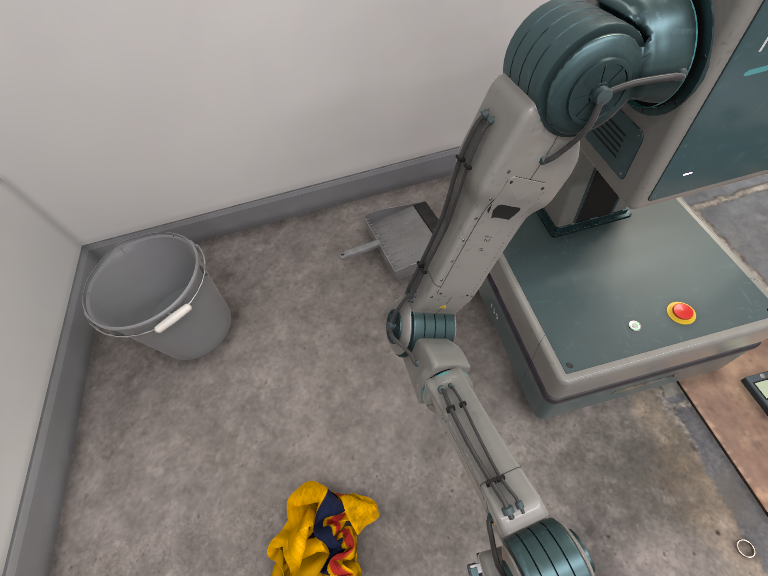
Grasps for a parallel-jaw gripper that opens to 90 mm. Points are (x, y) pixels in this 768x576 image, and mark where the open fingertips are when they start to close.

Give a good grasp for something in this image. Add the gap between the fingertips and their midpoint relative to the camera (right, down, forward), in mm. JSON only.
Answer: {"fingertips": [[666, 303], [696, 323]], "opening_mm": 57, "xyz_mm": [548, 46, 746]}

